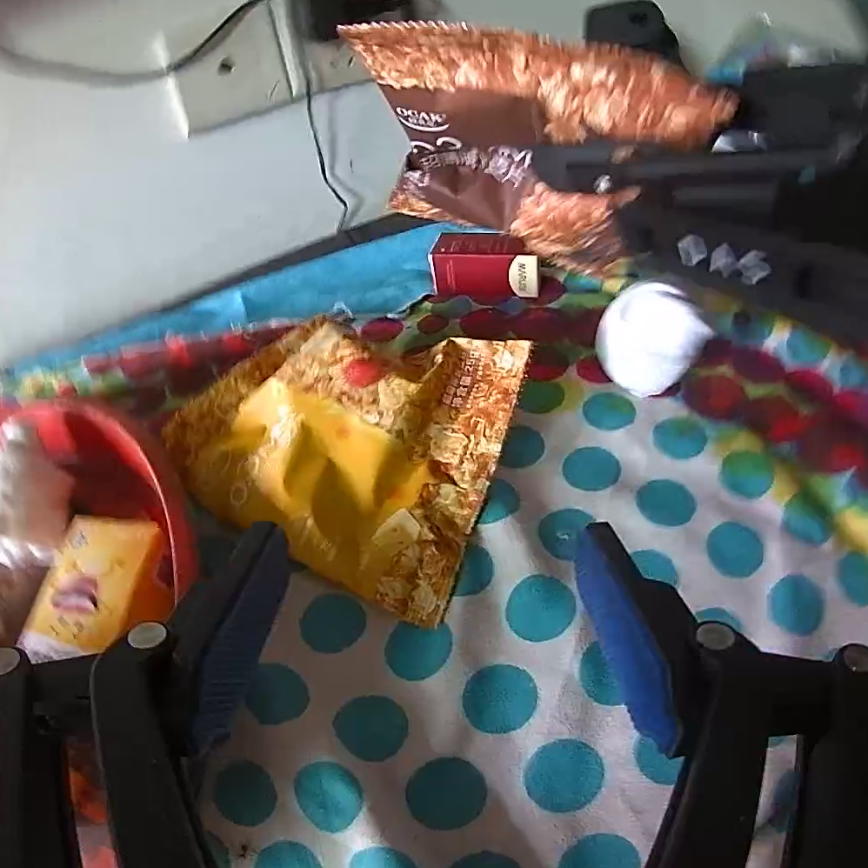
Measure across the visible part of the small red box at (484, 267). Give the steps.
Actual size ~ 6.1 cm
Edge pixels: (431, 267), (537, 267)
Size in pixels = 537 - 431 = 106 px
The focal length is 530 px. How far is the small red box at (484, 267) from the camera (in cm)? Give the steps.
Depth = focal length * actual size / size in pixels = 530 * 6.1 / 106 = 30.5 cm
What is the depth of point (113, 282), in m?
0.36
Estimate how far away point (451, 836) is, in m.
0.11
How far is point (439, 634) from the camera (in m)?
0.17
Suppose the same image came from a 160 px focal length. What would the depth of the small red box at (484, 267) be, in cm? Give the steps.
Depth = focal length * actual size / size in pixels = 160 * 6.1 / 106 = 9.2 cm
